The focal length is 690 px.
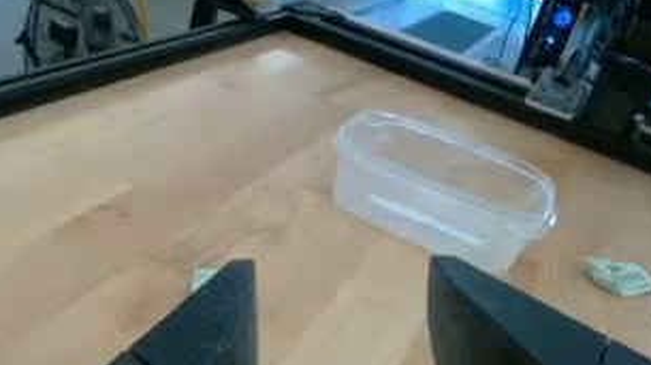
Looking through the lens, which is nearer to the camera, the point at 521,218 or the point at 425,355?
the point at 425,355

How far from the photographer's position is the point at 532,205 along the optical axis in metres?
0.480

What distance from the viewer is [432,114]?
2.240 feet

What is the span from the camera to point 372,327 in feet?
1.195

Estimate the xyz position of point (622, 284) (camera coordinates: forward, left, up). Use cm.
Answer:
(47.6, -19.6, -6.8)

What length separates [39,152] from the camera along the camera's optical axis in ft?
1.394

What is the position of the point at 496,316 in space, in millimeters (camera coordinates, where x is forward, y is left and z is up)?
(84, -20, -16)

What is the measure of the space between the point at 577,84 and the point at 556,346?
0.794 m

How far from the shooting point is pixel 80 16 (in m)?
1.749

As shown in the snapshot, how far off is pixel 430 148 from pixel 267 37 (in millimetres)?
317

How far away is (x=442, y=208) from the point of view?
441 mm

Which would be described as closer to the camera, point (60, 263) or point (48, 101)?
point (60, 263)

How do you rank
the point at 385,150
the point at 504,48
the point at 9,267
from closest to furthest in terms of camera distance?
1. the point at 9,267
2. the point at 385,150
3. the point at 504,48

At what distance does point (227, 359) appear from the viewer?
0.074 meters

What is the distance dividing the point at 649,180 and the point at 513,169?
25.0cm

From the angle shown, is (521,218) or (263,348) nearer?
(263,348)

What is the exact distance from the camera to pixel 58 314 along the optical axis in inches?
12.10

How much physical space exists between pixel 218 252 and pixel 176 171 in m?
0.090

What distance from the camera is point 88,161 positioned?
1.413ft

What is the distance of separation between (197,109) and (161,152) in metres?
0.086

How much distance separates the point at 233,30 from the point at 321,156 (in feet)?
0.781

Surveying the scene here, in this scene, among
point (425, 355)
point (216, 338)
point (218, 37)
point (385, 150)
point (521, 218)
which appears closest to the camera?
point (216, 338)

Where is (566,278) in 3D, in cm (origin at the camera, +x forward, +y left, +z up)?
(46.7, -15.7, -6.3)
